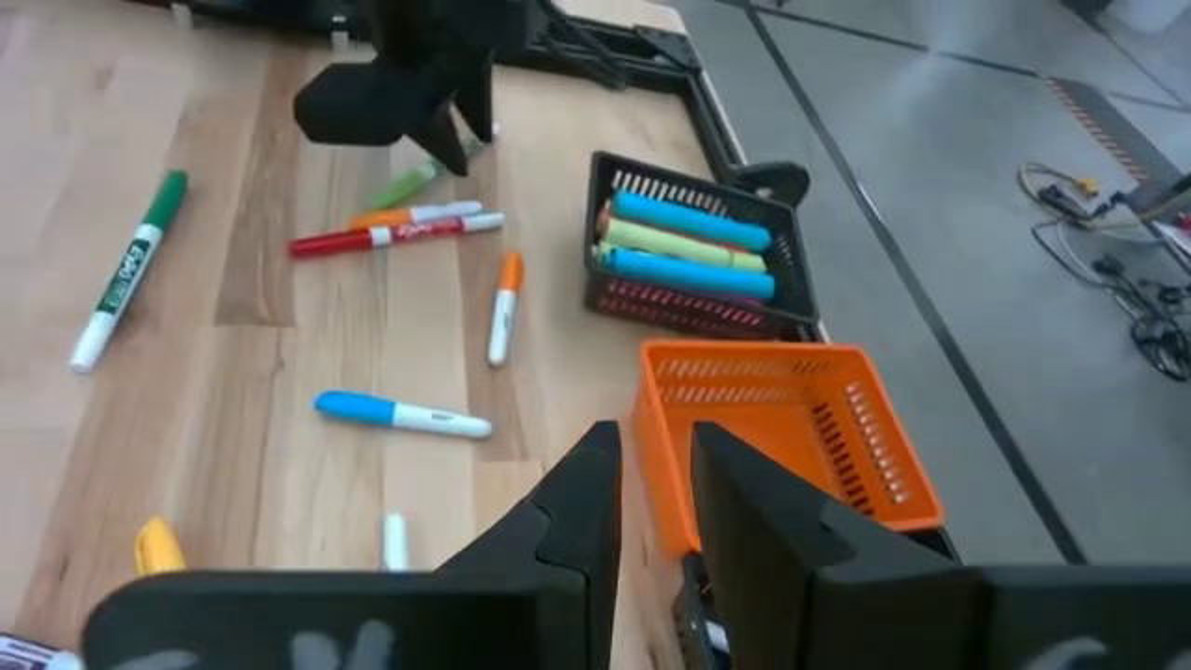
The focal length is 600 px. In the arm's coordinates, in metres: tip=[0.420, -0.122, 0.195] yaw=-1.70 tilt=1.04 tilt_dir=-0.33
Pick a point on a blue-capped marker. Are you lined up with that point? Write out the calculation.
Blue-capped marker: at (348, 406)
Where the gripper would land if lowered vertically: (467, 647)
Offset right in the picture: about -0.075 m
Offset up in the picture: about 0.102 m
Picture right, in the arm's axes = (cos(yaw), sin(yaw)) = (cos(-1.70), sin(-1.70)) = (-0.129, -0.992)
Picture up, in the arm's axes = (-sin(yaw), cos(yaw)) = (0.992, -0.129)
Move = offset right * picture right + offset up * picture up = -0.075 * (-0.129, -0.992) + 0.102 * (0.992, -0.129) = (0.111, 0.061) m
Goal = tip + move = (0.420, -0.122) + (0.111, 0.061) = (0.531, -0.061) m
Length of the move = sqrt(0.111^2 + 0.061^2) = 0.127 m
Lined up (within 0.02 m)? 0.127 >= 0.02, so no
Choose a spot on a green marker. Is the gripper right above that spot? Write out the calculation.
Green marker: at (168, 203)
Where the gripper would land if lowered vertically: (467, 647)
Offset right in the picture: about -0.200 m
Offset up in the picture: about 0.213 m
Picture right, in the arm's axes = (cos(yaw), sin(yaw)) = (cos(-1.70), sin(-1.70)) = (-0.129, -0.992)
Picture up, in the arm's axes = (-sin(yaw), cos(yaw)) = (0.992, -0.129)
Move = offset right * picture right + offset up * picture up = -0.200 * (-0.129, -0.992) + 0.213 * (0.992, -0.129) = (0.237, 0.171) m
Goal = tip + move = (0.420, -0.122) + (0.237, 0.171) = (0.657, 0.049) m
Length of the move = sqrt(0.237^2 + 0.171^2) = 0.292 m
Lined up (within 0.02 m)? 0.292 >= 0.02, so no
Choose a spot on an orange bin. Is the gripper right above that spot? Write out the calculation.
Orange bin: at (795, 397)
Where the gripper would land if lowered vertically: (467, 647)
Offset right in the picture: about 0.190 m
Offset up in the picture: about 0.155 m
Picture right, in the arm's axes = (cos(yaw), sin(yaw)) = (cos(-1.70), sin(-1.70)) = (-0.129, -0.992)
Picture up, in the arm's axes = (-sin(yaw), cos(yaw)) = (0.992, -0.129)
Move = offset right * picture right + offset up * picture up = 0.190 * (-0.129, -0.992) + 0.155 * (0.992, -0.129) = (0.129, -0.208) m
Goal = tip + move = (0.420, -0.122) + (0.129, -0.208) = (0.549, -0.330) m
Length of the move = sqrt(0.129^2 + (-0.208)^2) = 0.245 m
Lined up (within 0.02 m)? 0.245 >= 0.02, so no
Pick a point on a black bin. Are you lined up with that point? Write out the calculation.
Black bin: at (629, 298)
Where the gripper would land if lowered vertically: (467, 647)
Offset right in the picture: about 0.072 m
Offset up in the picture: about 0.199 m
Picture right, in the arm's axes = (cos(yaw), sin(yaw)) = (cos(-1.70), sin(-1.70)) = (-0.129, -0.992)
Picture up, in the arm's axes = (-sin(yaw), cos(yaw)) = (0.992, -0.129)
Move = offset right * picture right + offset up * picture up = 0.072 * (-0.129, -0.992) + 0.199 * (0.992, -0.129) = (0.188, -0.097) m
Goal = tip + move = (0.420, -0.122) + (0.188, -0.097) = (0.608, -0.219) m
Length of the move = sqrt(0.188^2 + (-0.097)^2) = 0.212 m
Lined up (within 0.02 m)? 0.212 >= 0.02, so no
